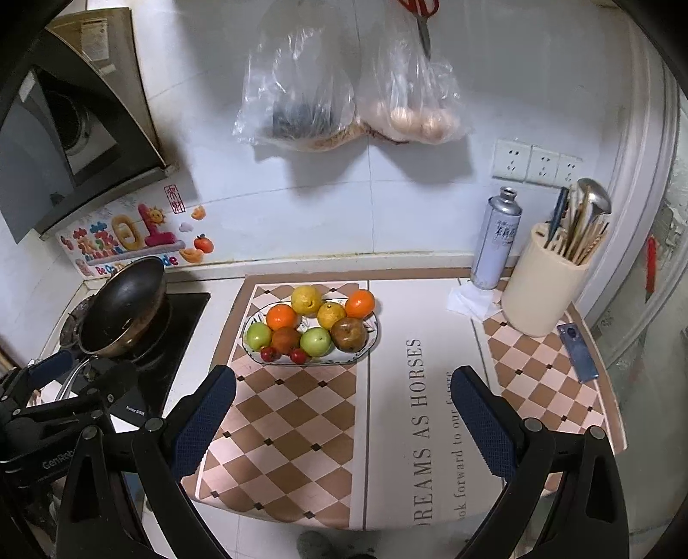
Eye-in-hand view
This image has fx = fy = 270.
Measured from the camera, point (416, 436) is 37.6 centimetres away.
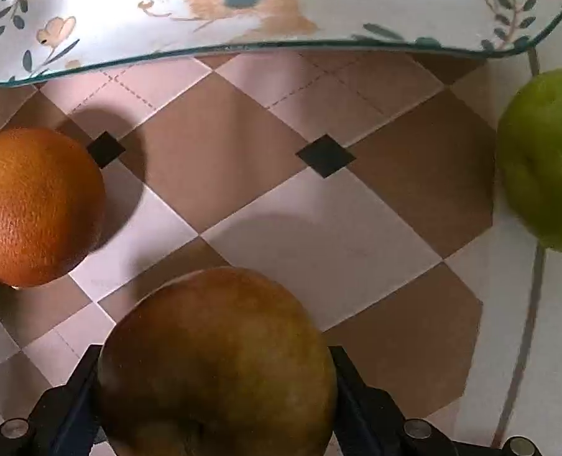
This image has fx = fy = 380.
Measured from the camera, point (187, 381) is 7.0 centimetres away.
